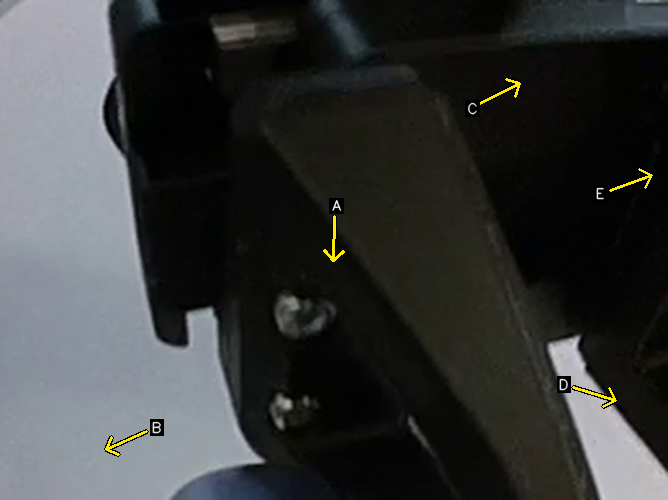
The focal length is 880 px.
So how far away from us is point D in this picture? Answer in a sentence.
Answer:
The depth at point D is 13.7 cm.
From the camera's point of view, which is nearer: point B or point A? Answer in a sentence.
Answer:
Of point B and point A, nearest the camera position is point A.
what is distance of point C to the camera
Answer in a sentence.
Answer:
In camera coordinates, point C has a depth of 10.3 cm.
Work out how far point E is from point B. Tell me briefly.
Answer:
Straight-line distance, point E to point B: 58.1 cm.
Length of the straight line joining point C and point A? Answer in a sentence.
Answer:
From point C to point A it is 3.7 cm.
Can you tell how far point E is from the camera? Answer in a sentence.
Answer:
Measured from the camera, point E is 12.1 cm away.
